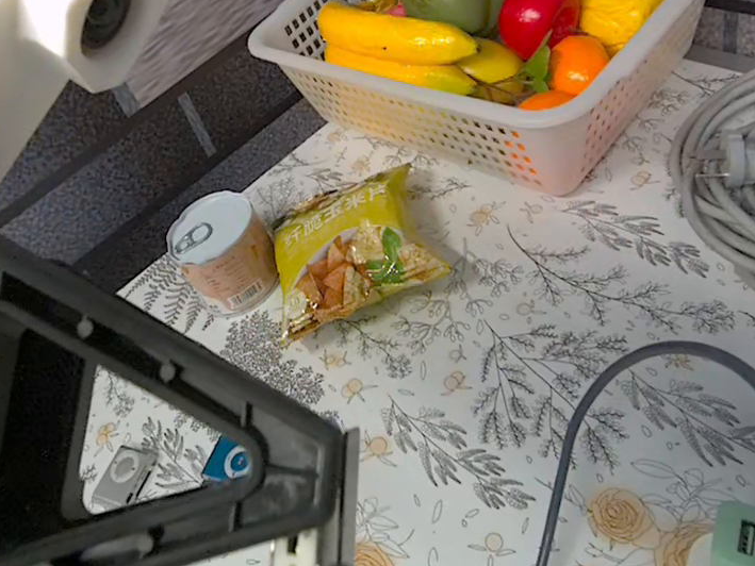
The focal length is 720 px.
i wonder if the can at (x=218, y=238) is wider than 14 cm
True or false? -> false
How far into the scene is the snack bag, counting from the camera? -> around 52 cm
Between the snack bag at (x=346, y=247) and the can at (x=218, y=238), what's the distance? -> around 10 cm
